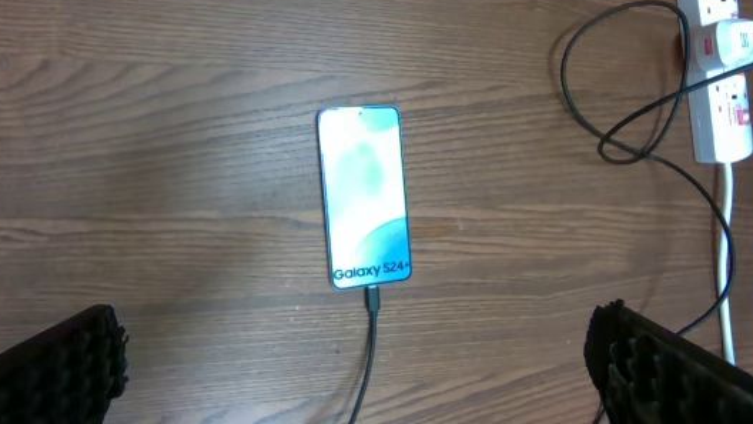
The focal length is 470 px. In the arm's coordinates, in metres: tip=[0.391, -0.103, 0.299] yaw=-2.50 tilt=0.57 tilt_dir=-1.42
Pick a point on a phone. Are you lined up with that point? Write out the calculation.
Phone: at (367, 226)
Where the gripper would land: (238, 222)
Gap right in the image ~ 0.111 m
Gap up in the image ~ -0.005 m
Image right, in the arm's axes = (cos(yaw), sin(yaw)) = (cos(-2.50), sin(-2.50)) = (-0.801, -0.598)
Image up, in the arm's axes = (-sin(yaw), cos(yaw)) = (0.598, -0.801)
Move = gap right * image right + gap up * image up = 0.111 * (-0.801, -0.598) + (-0.005) * (0.598, -0.801) = (-0.092, -0.062) m
New position = tip + move = (0.391, -0.103) + (-0.092, -0.062) = (0.299, -0.165) m
Length of the move = sqrt((-0.092)**2 + (-0.062)**2) = 0.111 m
Lined up (within 0.02 m)? 0.111 >= 0.02, so no
